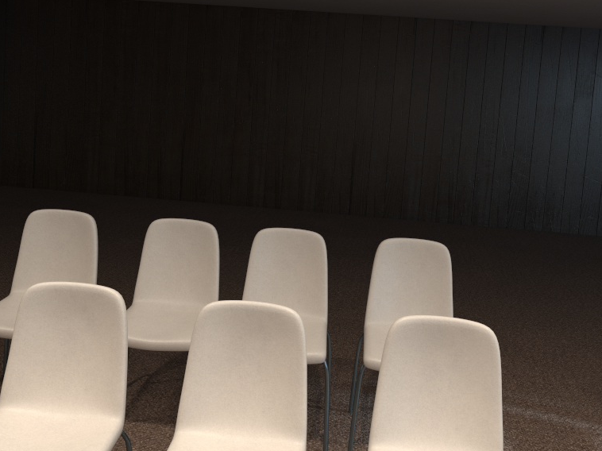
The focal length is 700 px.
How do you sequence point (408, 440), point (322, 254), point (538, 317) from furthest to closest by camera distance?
point (538, 317)
point (322, 254)
point (408, 440)

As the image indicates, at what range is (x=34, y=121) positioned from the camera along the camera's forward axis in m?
8.82

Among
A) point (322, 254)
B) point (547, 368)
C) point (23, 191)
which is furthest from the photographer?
point (23, 191)

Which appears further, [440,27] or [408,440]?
[440,27]

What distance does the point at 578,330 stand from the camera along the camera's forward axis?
5052 millimetres

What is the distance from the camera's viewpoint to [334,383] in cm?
395

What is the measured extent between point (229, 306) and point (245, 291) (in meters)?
1.15

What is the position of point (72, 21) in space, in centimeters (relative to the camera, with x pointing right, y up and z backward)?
(-286, 255, -851)

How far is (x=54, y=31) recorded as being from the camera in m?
8.56

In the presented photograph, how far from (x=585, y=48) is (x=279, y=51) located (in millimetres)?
3637

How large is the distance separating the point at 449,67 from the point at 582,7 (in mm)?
2246

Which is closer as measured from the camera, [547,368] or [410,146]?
[547,368]

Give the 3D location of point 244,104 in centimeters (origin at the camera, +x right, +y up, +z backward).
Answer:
(-70, 150, -851)

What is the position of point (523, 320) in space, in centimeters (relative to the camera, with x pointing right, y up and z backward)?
(163, -69, -519)

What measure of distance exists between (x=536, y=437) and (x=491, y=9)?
4547 mm

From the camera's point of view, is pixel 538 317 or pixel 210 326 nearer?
pixel 210 326

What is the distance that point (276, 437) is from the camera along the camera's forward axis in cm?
238

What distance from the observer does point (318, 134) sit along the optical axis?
8.49 metres

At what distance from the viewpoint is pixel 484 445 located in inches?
92.5

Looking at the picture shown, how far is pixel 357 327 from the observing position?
4.83 m

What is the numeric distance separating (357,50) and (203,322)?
6418 mm

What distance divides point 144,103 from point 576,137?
5.30 meters

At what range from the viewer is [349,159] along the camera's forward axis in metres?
8.52
